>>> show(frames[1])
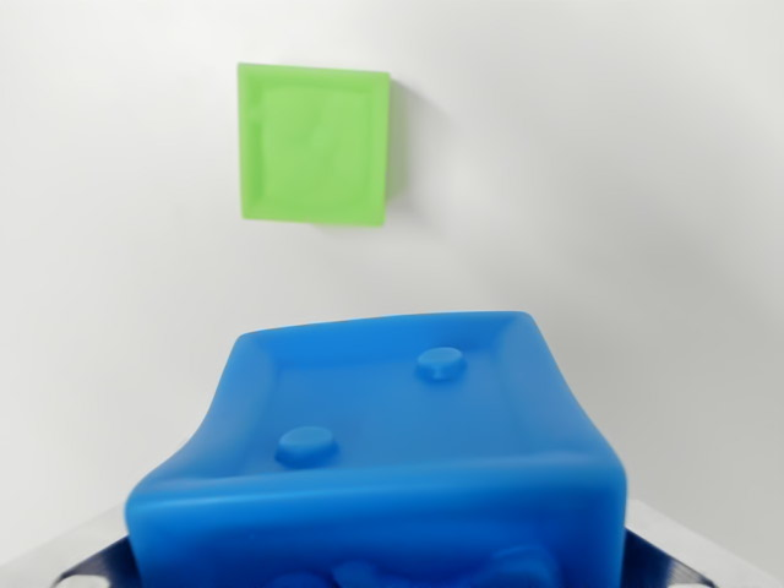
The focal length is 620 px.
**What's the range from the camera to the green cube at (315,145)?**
about 22.9 centimeters

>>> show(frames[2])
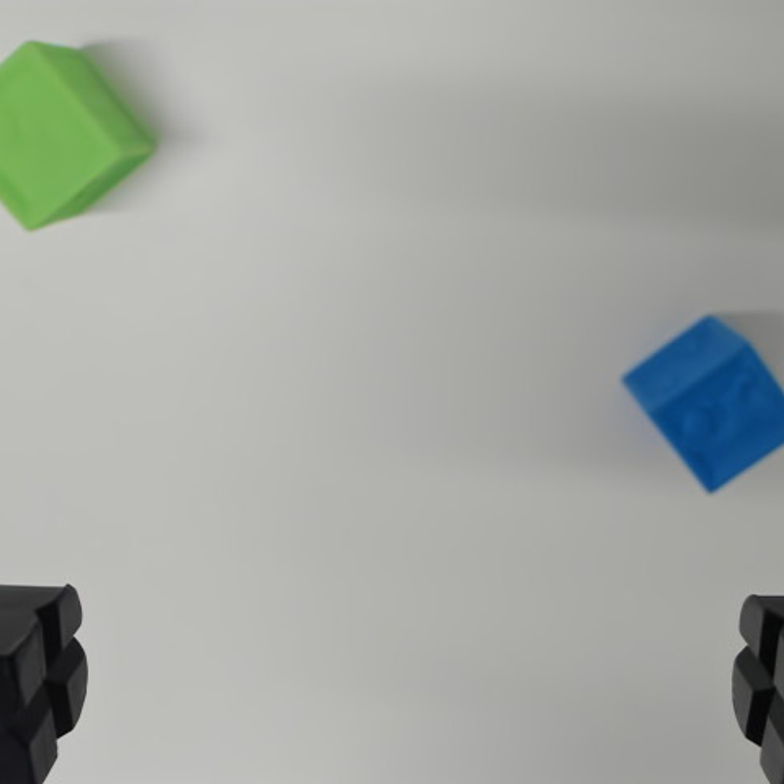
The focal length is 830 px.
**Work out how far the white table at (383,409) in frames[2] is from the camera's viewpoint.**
about 42.7 centimeters

